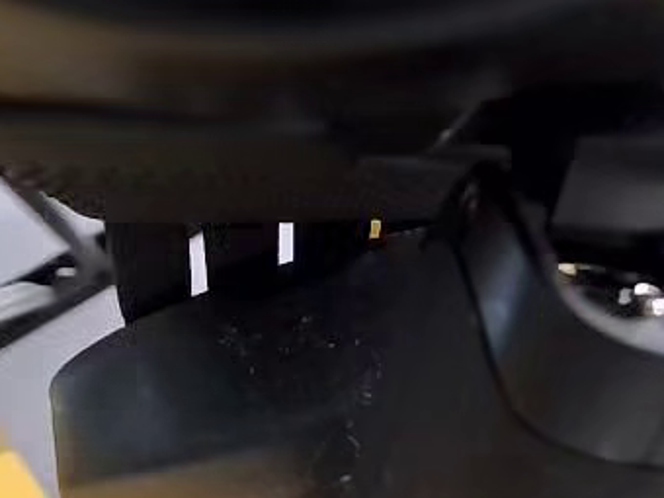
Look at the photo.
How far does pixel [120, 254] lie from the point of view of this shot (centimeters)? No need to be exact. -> Approximately 12 centimeters.
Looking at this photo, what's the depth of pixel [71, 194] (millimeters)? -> It's about 77 millimeters away.
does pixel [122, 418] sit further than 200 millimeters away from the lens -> no
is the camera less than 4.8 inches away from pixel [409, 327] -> yes
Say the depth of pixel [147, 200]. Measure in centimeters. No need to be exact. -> Around 8 centimeters.
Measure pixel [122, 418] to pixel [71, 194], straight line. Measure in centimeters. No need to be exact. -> approx 4 centimeters
